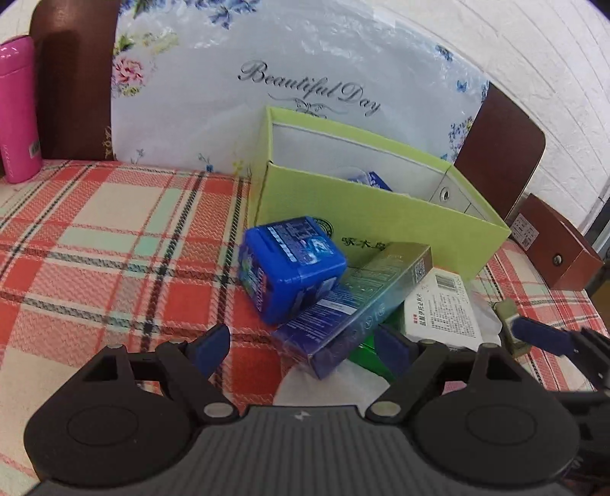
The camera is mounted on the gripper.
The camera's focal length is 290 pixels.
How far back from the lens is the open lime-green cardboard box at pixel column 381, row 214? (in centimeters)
approx. 22.6 centimeters
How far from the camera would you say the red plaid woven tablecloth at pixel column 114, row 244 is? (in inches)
approx. 8.1 inches
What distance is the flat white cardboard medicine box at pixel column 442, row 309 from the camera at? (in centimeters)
approx. 20.0 centimeters
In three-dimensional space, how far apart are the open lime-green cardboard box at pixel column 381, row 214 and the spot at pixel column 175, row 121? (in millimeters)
approx. 261 millimeters
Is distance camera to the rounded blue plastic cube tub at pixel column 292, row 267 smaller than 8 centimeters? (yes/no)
no
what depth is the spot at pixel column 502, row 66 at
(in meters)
approx. 0.279 meters
